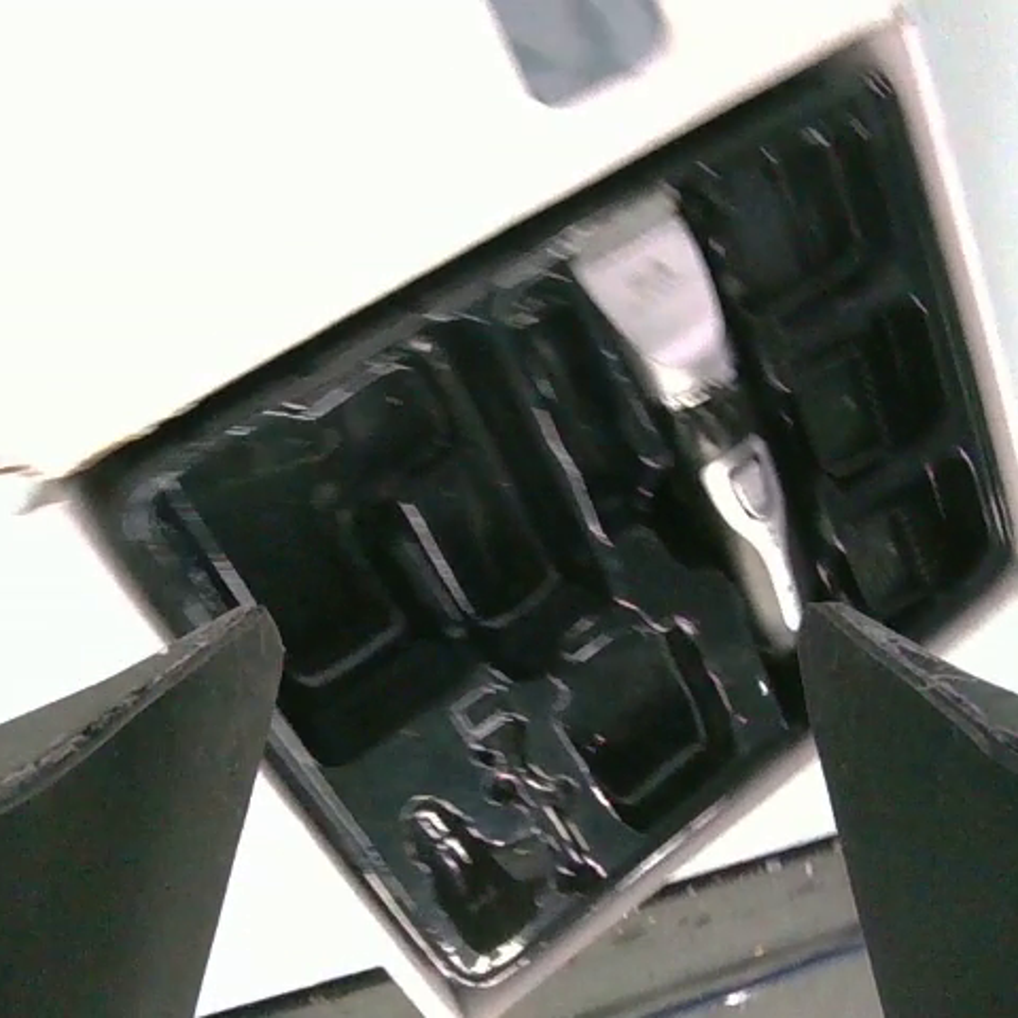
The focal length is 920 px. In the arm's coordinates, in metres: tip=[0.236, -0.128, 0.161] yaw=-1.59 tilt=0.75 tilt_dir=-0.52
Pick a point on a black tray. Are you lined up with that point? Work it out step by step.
Black tray: pixel (416, 488)
Where the gripper would land if lowered vertically: (352, 478)
Offset right in the image ~ 0.019 m
Offset up in the image ~ -0.005 m
Image right, in the arm's axes = (cos(yaw), sin(yaw)) = (cos(-1.59), sin(-1.59)) = (-0.019, -1.000)
Image up, in the arm's axes = (-sin(yaw), cos(yaw)) = (1.000, -0.019)
Move = offset right * image right + offset up * image up = 0.019 * (-0.019, -1.000) + (-0.005) * (1.000, -0.019) = (-0.005, -0.019) m
Target = tip + move = (0.236, -0.128) + (-0.005, -0.019) = (0.231, -0.147) m
Length of the move = sqrt((-0.005)**2 + (-0.019)**2) = 0.01965 m
Lined up (within 0.02 m)? 0.01965 < 0.02, so yes
